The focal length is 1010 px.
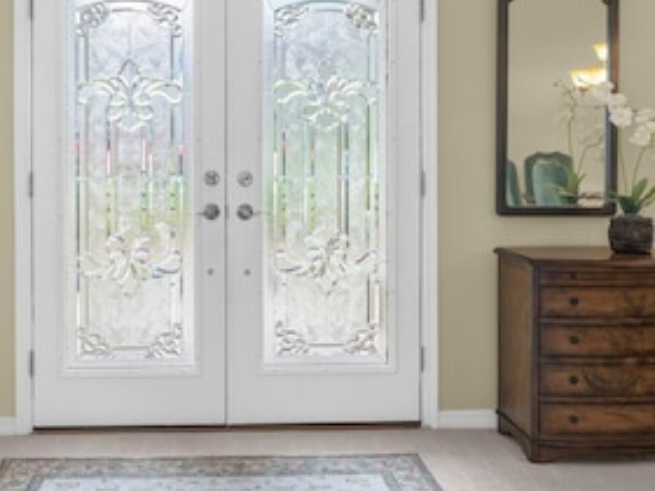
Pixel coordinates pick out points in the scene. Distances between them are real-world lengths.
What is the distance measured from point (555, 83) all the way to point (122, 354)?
225cm

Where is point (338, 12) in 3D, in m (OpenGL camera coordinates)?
(0.05, 1.03, -4.41)

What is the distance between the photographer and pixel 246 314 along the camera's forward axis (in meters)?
4.46

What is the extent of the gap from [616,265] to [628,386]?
49cm

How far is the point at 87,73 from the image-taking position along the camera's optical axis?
428 cm

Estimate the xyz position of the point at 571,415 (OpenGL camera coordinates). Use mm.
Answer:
(951, -659, -4140)

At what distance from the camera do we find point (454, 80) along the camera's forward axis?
450 cm

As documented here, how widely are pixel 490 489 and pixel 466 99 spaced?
1.68 metres

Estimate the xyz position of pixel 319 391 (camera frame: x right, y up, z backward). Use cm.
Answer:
(-4, -64, -455)

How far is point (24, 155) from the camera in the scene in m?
4.27

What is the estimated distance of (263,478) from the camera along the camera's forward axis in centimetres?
387

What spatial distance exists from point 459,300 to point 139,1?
194cm

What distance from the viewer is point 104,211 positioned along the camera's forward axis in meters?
4.36

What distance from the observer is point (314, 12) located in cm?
440

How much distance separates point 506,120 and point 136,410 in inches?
81.4

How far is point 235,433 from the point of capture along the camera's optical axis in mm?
4451

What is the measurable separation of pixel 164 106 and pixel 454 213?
1370 mm

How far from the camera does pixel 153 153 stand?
435 cm
